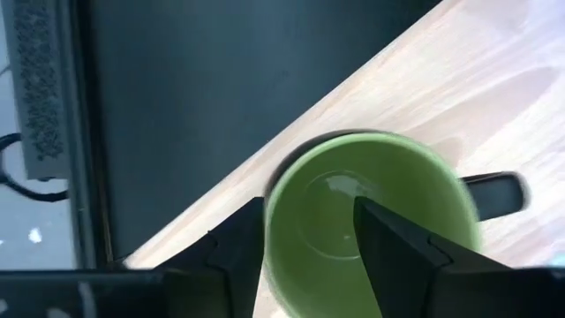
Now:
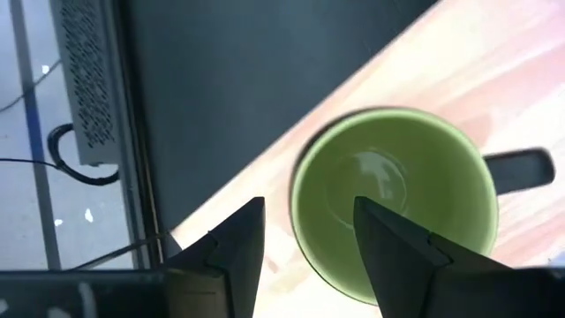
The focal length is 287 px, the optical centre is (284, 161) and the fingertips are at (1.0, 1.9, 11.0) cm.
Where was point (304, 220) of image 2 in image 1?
[274, 245]
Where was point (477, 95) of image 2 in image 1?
[448, 119]
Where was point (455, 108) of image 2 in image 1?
[426, 131]
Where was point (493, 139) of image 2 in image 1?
[465, 162]
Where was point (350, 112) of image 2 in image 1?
[323, 135]
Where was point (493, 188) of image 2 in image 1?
[474, 210]
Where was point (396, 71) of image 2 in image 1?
[369, 94]
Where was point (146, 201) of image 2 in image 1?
[99, 225]
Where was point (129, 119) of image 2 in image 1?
[83, 133]
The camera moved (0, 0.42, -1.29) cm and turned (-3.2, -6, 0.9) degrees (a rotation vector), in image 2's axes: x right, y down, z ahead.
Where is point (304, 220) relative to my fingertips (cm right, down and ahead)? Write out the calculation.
In image 1: (274, 245)
Lens distortion: small
Without the rotation = (274, 245) rotated by (3.2, 6, -0.9) degrees = (305, 228)
Parallax in y = 228 - 220 = 8 px, too small to triangulate
Depth by eye ≈ 14.8 cm
Right of the camera = (x - centre x) * depth / focal length = (304 - 284) * 14.8 / 287 = 1.0 cm
Down from the camera = (y - centre y) * depth / focal length = (220 - 161) * 14.8 / 287 = 3.0 cm
Offset = (right, down, depth) - fingertips = (1.0, 3.0, 14.8) - (1.0, 1.9, 11.0) = (0.0, 1.1, 3.8) cm
Between the fingers? no
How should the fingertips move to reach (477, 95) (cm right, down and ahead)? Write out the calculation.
In image 1: (448, 119)
Lens distortion: small, but the shift is too small to rely on once the turn is undone
Depth by eye ≈ 20.9 cm
Right of the camera ≈ 14.2 cm
Down from the camera ≈ -4.9 cm
Offset = (right, down, depth) - fingertips = (14.2, -4.9, 20.9) - (1.0, 1.9, 11.0) = (13.2, -6.8, 9.9) cm
Between the fingers? no
